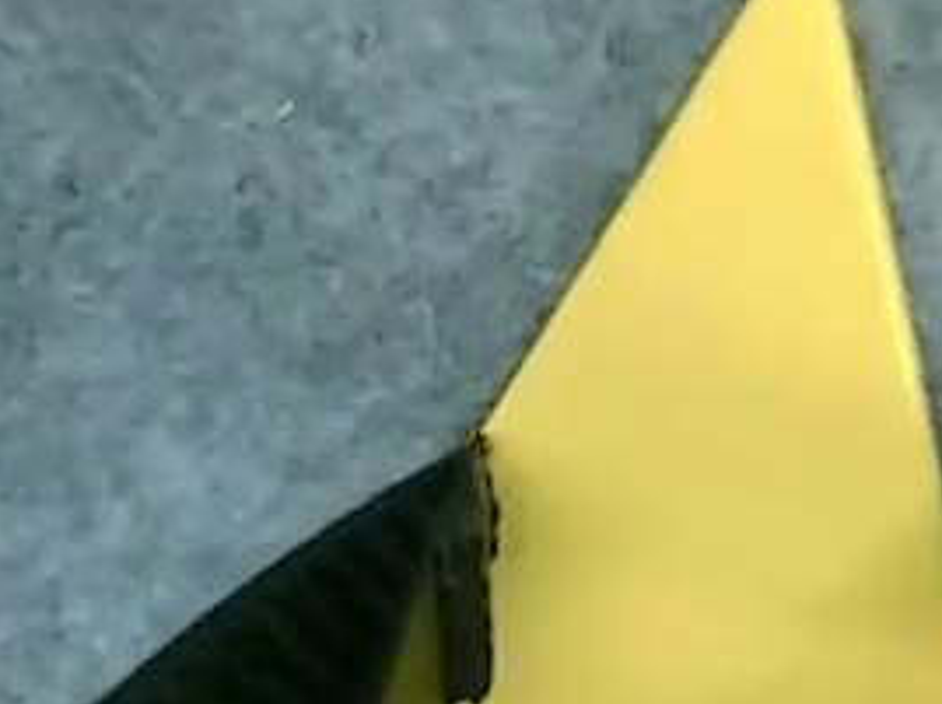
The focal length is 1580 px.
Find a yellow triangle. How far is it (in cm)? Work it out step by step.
Pixel: (737, 656)
Edge pixels: (495, 464), (936, 464)
Size in pixels = 936 - 495 = 441 px
Physical size ≈ 3.5 cm
Depth = focal length · physical size / size in pixels = 1580 · 3.5 / 441 = 12.5 cm
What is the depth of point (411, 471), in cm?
12.8
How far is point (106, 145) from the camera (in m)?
0.12
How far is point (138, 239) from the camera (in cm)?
12.4
